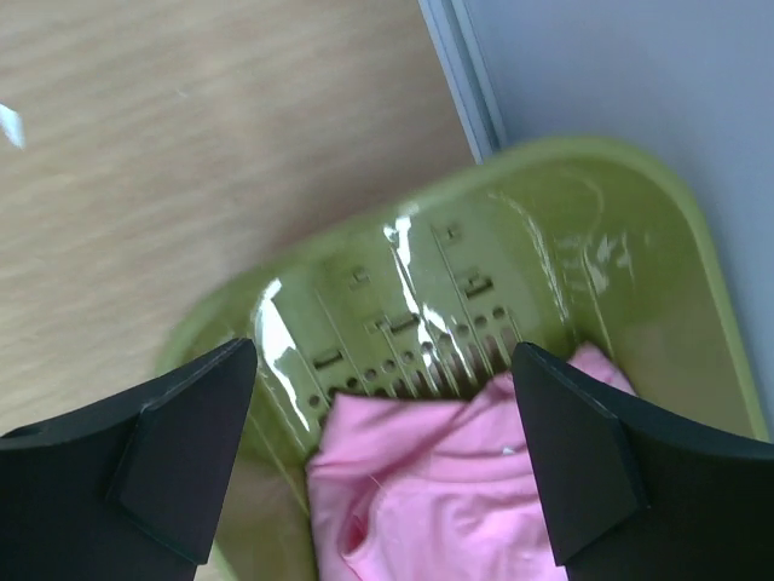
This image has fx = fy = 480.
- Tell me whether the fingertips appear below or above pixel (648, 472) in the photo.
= Above
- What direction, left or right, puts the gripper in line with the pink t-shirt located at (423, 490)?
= right
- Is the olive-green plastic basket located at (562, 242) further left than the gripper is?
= Nope
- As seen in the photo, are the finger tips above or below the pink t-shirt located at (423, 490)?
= Above
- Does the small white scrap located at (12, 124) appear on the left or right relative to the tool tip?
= left
